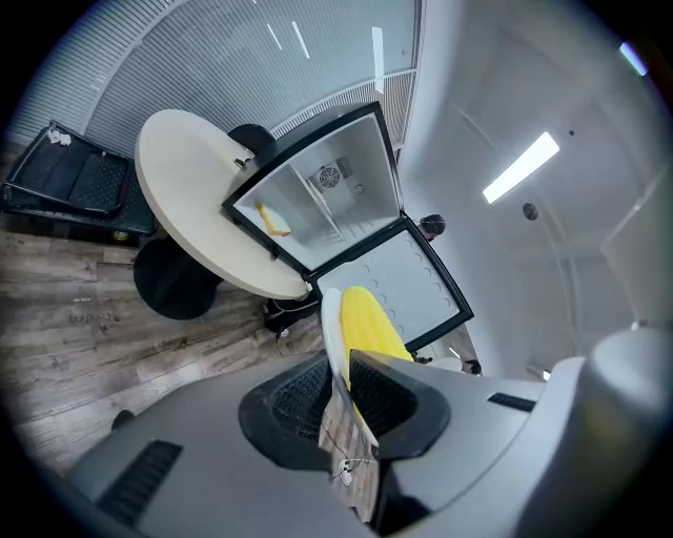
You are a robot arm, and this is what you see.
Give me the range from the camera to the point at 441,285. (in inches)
18.5

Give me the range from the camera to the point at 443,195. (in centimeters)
261.7

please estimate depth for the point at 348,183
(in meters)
0.613

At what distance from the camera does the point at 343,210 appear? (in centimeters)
69.9

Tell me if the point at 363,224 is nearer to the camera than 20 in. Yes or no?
no

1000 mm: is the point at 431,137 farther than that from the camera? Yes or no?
yes

